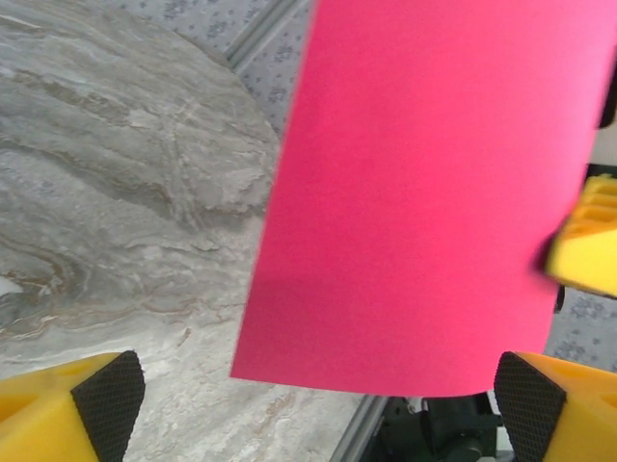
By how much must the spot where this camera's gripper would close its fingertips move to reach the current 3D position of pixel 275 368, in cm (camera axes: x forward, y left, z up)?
(5.4, 1.6, -1.8)

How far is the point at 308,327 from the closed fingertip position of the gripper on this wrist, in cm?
4.6

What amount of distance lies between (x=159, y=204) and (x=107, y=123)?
0.114 meters

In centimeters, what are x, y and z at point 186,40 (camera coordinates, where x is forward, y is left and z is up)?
(71.7, 24.2, 36.5)

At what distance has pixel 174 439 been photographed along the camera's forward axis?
29.8cm

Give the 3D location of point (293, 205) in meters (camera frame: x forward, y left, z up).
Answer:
(0.117, 0.006, 0.008)

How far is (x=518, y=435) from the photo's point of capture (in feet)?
0.275

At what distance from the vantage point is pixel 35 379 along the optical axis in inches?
2.91

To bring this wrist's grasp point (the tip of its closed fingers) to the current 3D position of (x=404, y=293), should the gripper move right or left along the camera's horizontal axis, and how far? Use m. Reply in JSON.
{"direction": "right", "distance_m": 0.031}

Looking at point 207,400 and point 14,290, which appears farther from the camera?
point 207,400

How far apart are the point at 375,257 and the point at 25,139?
0.368m

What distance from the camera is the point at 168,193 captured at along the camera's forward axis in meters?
0.449

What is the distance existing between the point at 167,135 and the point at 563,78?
480 millimetres

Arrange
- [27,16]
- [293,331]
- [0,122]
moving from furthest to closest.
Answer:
[27,16]
[0,122]
[293,331]

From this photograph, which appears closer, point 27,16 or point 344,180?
point 344,180

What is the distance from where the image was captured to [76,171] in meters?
0.366

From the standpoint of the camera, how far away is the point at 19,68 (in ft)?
1.250

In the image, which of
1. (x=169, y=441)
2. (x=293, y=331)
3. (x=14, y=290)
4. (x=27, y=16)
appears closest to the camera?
(x=293, y=331)

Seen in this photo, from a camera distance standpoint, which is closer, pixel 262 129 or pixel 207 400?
pixel 207 400

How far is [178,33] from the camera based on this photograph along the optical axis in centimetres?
71.8

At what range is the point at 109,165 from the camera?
403mm

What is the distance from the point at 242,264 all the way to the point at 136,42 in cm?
39.0

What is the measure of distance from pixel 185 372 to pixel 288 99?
0.657 metres

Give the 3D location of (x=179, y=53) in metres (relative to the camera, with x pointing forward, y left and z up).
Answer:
(0.671, 0.239, 0.319)

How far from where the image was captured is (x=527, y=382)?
3.14 inches

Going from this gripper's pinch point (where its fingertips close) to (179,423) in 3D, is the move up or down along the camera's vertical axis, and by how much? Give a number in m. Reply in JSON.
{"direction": "down", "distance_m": 0.123}
